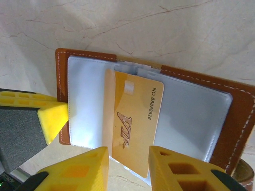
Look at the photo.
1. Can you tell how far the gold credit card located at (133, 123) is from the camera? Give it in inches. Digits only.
5.0
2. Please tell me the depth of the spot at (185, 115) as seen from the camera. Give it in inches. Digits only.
4.0
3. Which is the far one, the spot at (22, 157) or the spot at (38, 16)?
spot at (38, 16)
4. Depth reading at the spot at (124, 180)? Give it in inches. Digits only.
6.7
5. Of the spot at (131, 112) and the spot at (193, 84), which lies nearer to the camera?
spot at (193, 84)
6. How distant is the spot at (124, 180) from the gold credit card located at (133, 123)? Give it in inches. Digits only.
3.3
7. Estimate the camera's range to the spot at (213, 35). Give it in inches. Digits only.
3.8
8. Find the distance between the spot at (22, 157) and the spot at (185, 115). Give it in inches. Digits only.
5.2
